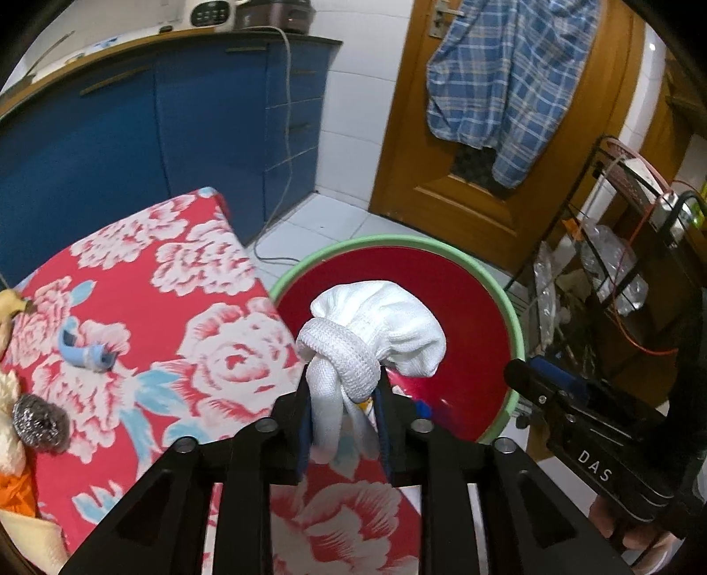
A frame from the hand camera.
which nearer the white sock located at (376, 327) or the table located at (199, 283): the white sock
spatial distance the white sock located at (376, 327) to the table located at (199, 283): 16.6cm
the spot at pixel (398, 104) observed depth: 82.1cm
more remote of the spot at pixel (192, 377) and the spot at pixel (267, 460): the spot at pixel (192, 377)
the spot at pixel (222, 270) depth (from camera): 21.5cm
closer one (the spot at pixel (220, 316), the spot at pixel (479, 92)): the spot at pixel (220, 316)
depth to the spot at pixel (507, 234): 100.6cm
